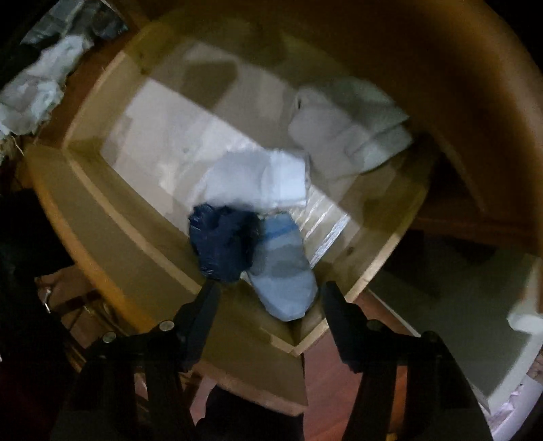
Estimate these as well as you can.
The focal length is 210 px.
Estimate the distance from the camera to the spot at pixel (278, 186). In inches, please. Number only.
6.4
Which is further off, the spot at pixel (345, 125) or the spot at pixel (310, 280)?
spot at pixel (310, 280)
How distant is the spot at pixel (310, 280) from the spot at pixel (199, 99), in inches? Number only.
9.0
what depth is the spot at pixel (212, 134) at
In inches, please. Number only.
8.0
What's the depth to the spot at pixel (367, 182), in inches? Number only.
7.8
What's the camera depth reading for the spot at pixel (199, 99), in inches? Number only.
7.7
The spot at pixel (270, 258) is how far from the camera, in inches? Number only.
7.0
